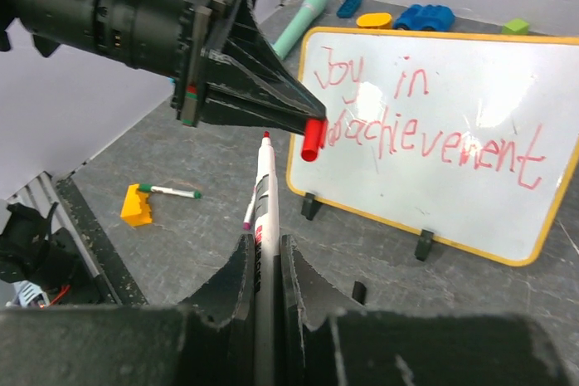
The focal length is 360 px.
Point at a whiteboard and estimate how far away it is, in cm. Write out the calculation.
Location: (463, 111)
Opposite edges: (437, 240), (462, 34)
Size in pixels = √((462 − 437)² + (240 − 34)²) = 208 px
True size ≈ 21.0 cm
Distance = focal length × true size ÷ size in pixels = 360 × 21.0 ÷ 208 = 36.3 cm
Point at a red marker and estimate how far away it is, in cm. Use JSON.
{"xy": [313, 136], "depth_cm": 22.9}
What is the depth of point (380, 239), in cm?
44.1
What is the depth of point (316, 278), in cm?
9.6
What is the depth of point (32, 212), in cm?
48.9
